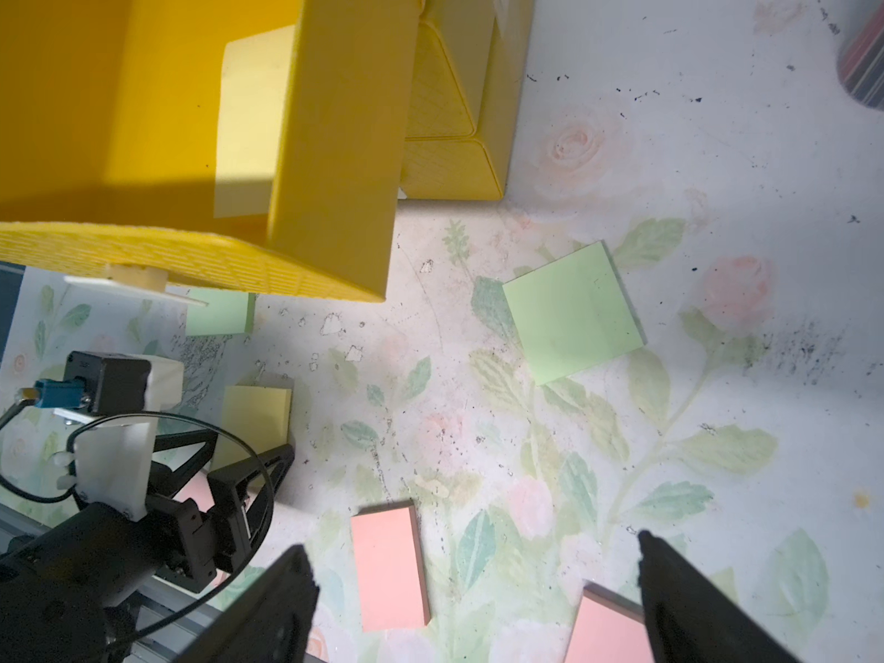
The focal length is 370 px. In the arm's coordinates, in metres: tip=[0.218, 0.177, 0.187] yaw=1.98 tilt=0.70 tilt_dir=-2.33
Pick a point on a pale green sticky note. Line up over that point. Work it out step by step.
Pale green sticky note: pixel (577, 325)
Where the gripper would land: (547, 465)
Offset right in the picture ≈ 0.024 m
Offset up in the picture ≈ 0.091 m
Picture right, in the arm's axes = (cos(yaw), sin(yaw)) = (cos(1.98), sin(1.98)) = (-0.398, 0.917)
Picture up, in the arm's axes = (-sin(yaw), cos(yaw)) = (-0.917, -0.398)
Move = offset right * picture right + offset up * picture up = 0.024 * (-0.398, 0.917) + 0.091 * (-0.917, -0.398) = (-0.093, -0.014) m
New position = tip + move = (0.218, 0.177) + (-0.093, -0.014) = (0.125, 0.163) m
Length of the move = sqrt((-0.093)^2 + (-0.014)^2) = 0.094 m
Lined up before the move (within 0.02 m)? 0.094 >= 0.02, so no
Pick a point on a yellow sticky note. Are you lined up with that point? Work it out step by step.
Yellow sticky note: pixel (256, 408)
Where the gripper would land: (547, 465)
Offset right in the picture ≈ -0.251 m
Offset up in the picture ≈ 0.035 m
Picture right, in the arm's axes = (cos(yaw), sin(yaw)) = (cos(1.98), sin(1.98)) = (-0.398, 0.917)
Picture up, in the arm's axes = (-sin(yaw), cos(yaw)) = (-0.917, -0.398)
Move = offset right * picture right + offset up * picture up = -0.251 * (-0.398, 0.917) + 0.035 * (-0.917, -0.398) = (0.068, -0.244) m
New position = tip + move = (0.218, 0.177) + (0.068, -0.244) = (0.286, -0.067) m
Length of the move = sqrt(0.068^2 + (-0.244)^2) = 0.253 m
Lined up (within 0.02 m)? 0.253 >= 0.02, so no
